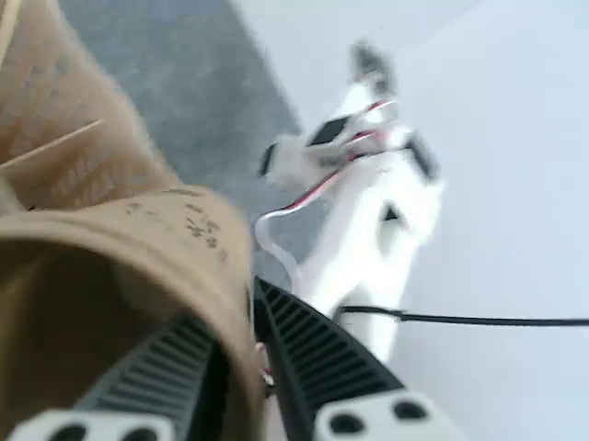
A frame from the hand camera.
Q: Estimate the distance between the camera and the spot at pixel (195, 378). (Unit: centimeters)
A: About 9 cm.
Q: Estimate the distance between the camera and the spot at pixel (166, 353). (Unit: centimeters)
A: About 9 cm.
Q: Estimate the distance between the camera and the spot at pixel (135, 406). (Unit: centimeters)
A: About 8 cm.
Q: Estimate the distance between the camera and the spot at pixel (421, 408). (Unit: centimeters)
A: About 8 cm.
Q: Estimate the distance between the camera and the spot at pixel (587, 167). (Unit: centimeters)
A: About 65 cm.
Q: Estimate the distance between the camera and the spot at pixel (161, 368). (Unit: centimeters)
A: About 9 cm.
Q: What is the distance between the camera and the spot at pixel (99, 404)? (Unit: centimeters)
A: About 8 cm.
